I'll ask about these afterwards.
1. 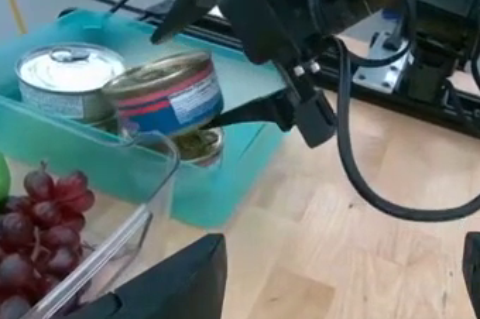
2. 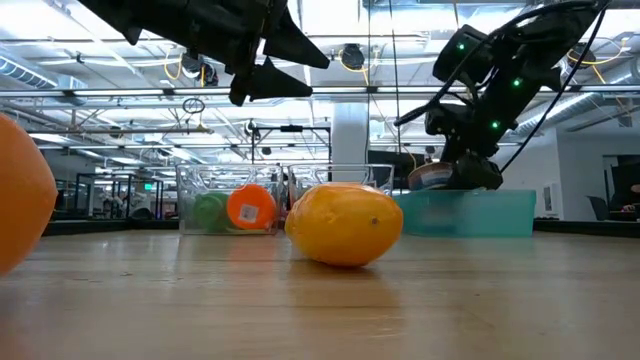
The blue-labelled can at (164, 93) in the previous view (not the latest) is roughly 8 centimeters across.
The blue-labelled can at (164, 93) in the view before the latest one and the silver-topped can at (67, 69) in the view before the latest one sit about 11 centimeters from each other.
